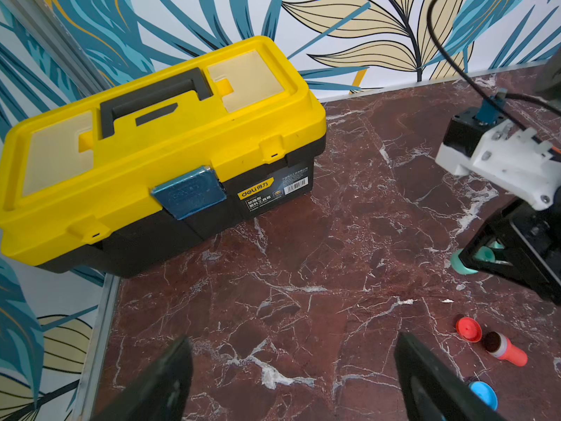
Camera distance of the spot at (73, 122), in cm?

Around 28.6cm.

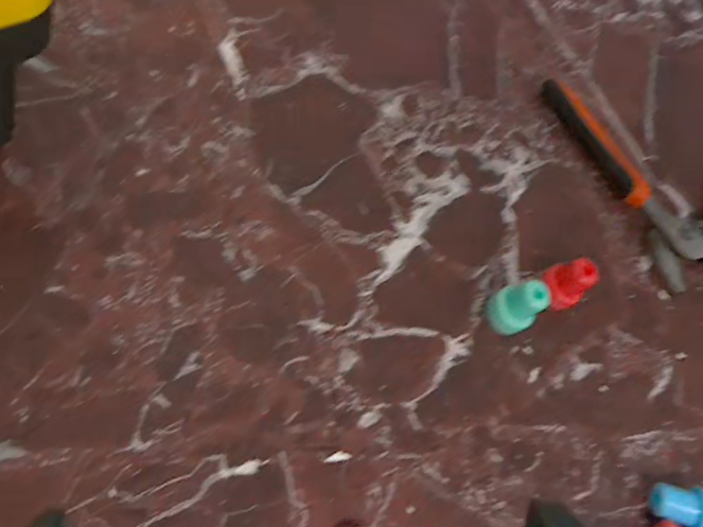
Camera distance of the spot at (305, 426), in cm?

Around 41.1cm.

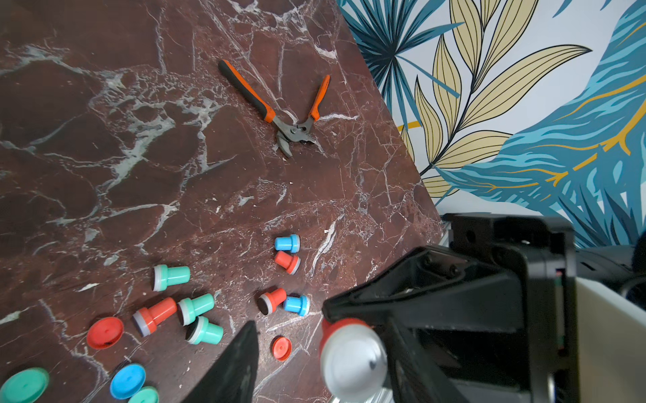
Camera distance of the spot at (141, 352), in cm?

Around 23.9cm.

